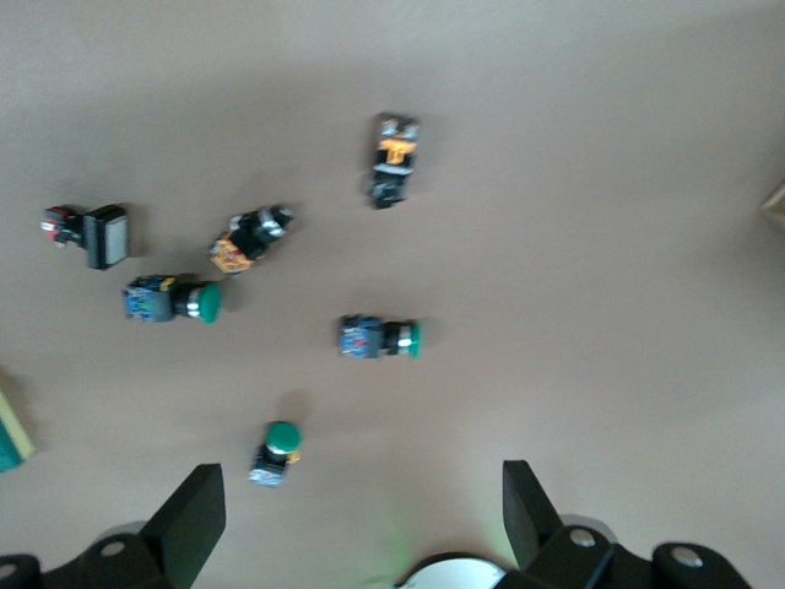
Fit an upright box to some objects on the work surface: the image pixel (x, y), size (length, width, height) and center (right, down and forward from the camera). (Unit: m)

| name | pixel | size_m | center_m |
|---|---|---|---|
| small toy figure | [102, 232] | [0.068, 0.048, 0.034] | [-0.264, -0.052, 0.410] |
| small toy figure | [249, 236] | [0.080, 0.037, 0.027] | [-0.124, -0.055, 0.421] |
| small toy figure | [156, 298] | [0.083, 0.038, 0.031] | [-0.203, 0.002, 0.444] |
| small toy figure | [361, 336] | [0.080, 0.039, 0.028] | [-0.012, 0.039, 0.476] |
| small toy figure | [279, 450] | [0.081, 0.046, 0.034] | [-0.130, 0.182, 0.542] |

